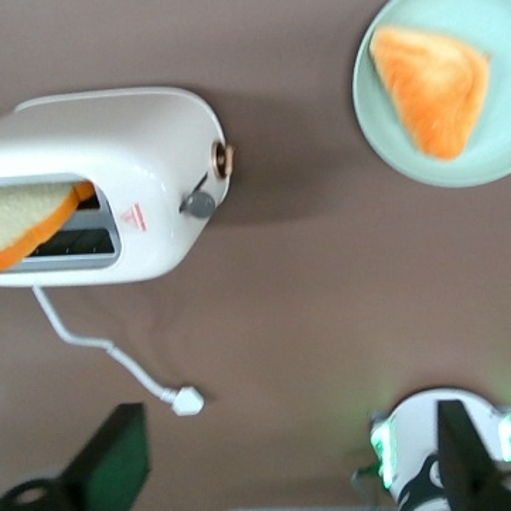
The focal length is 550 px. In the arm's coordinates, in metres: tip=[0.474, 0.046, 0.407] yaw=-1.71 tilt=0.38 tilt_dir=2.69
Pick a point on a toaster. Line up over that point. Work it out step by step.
Toaster: pixel (85, 176)
Going straight down, the gripper lands at: (370, 71)
Error right in the image ≈ -0.208 m
Error up in the image ≈ -0.045 m
Image right, in the arm's axes = (cos(yaw), sin(yaw)) = (cos(-1.71), sin(-1.71)) = (-0.139, -0.990)
Image up, in the arm's axes = (-sin(yaw), cos(yaw)) = (0.990, -0.139)
Move = error right × image right + error up × image up = -0.208 × (-0.139, -0.990) + (-0.045) × (0.990, -0.139) = (-0.016, 0.212) m
Goal = tip + move = (0.474, 0.046) + (-0.016, 0.212) = (0.458, 0.258) m
Distance to move = √((-0.016)² + 0.212²) = 0.213 m
Lined up to begin with (within 0.02 m)? 0.213 ≥ 0.02, so no
